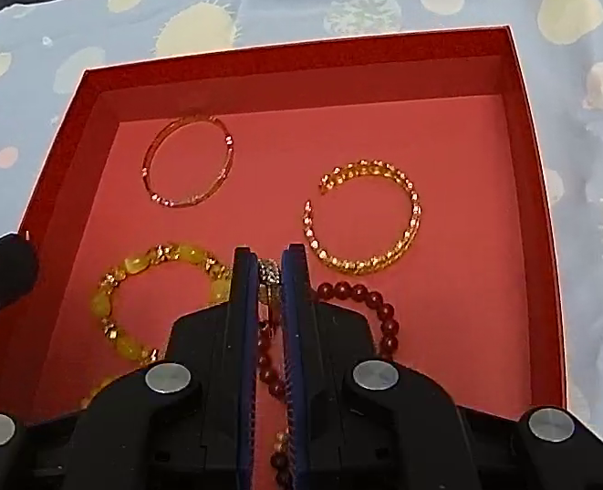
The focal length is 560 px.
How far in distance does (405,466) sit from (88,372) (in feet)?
0.760

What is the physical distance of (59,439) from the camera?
7.6cm

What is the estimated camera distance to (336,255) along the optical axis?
0.268m

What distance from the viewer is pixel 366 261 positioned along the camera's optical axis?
0.258 meters

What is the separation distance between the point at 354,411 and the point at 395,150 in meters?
0.220

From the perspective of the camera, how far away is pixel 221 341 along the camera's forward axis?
0.096m

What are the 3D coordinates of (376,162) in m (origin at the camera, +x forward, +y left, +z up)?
(0.281, -0.038, 0.041)

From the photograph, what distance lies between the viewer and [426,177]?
275 mm

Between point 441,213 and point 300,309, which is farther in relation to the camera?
point 441,213

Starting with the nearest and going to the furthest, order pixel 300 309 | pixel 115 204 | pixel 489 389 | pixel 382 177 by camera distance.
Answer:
1. pixel 300 309
2. pixel 489 389
3. pixel 382 177
4. pixel 115 204

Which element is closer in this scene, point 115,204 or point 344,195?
point 344,195

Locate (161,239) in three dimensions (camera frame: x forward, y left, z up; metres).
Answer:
(0.293, 0.073, 0.002)

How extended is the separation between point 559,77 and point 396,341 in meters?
0.172

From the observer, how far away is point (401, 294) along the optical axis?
251mm

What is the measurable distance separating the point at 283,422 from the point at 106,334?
0.328ft

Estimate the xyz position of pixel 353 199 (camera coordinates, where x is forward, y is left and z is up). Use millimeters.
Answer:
(280, -26, 22)

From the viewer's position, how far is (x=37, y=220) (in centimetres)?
26.7

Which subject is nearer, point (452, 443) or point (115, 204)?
point (452, 443)

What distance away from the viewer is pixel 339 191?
0.283 meters

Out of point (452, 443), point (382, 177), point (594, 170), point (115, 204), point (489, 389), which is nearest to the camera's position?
point (452, 443)

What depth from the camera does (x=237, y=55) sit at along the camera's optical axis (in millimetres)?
283

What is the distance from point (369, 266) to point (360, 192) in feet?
0.142

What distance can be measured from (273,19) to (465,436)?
33.8cm
